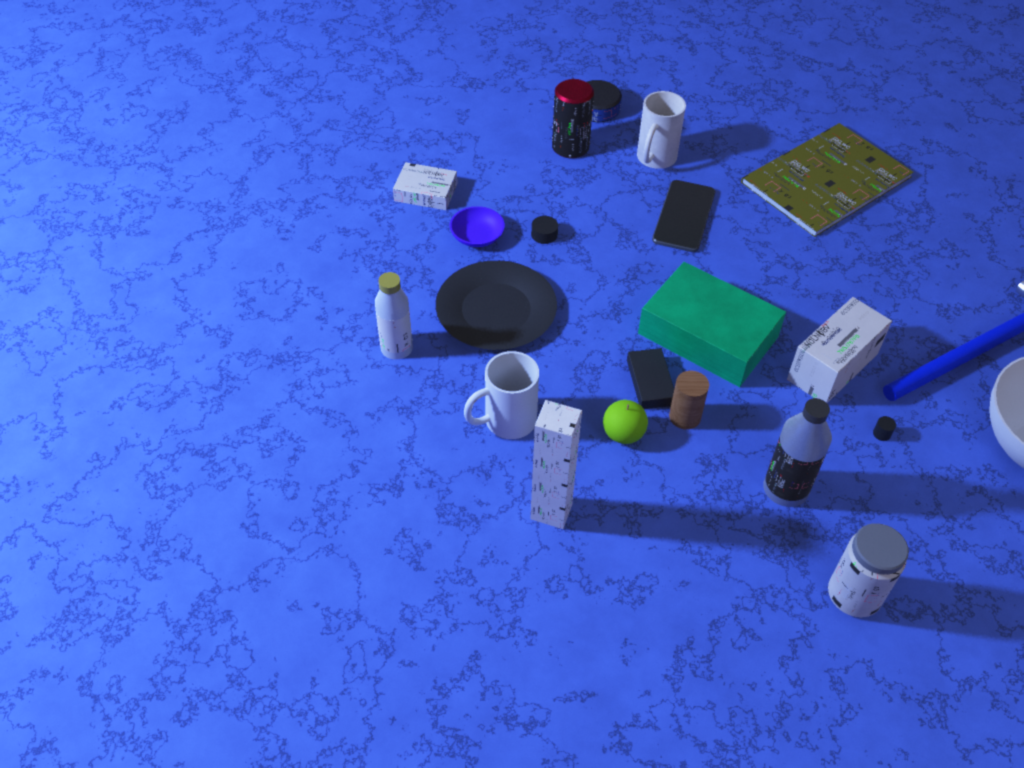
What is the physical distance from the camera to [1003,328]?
1572 millimetres

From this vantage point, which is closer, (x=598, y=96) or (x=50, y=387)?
(x=50, y=387)

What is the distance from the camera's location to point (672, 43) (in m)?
2.059

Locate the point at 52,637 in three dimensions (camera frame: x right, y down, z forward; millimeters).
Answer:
(-553, 305, 1278)

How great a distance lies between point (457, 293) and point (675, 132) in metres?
0.479

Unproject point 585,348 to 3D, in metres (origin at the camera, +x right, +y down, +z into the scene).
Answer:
(0.109, -0.053, 1.572)

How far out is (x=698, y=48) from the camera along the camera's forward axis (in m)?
2.049

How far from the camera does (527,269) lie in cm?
165.3

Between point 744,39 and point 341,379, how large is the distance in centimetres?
110.6

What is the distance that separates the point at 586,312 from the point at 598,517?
0.363 m

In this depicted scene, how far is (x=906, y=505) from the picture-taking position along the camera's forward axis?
1408 mm

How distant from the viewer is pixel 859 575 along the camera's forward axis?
123.7 cm

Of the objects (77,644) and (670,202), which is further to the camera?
(670,202)

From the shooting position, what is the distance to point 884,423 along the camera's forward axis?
4.794 feet

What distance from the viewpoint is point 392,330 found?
1504 mm

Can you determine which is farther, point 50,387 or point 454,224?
point 454,224

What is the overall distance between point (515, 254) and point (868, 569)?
75.0 cm
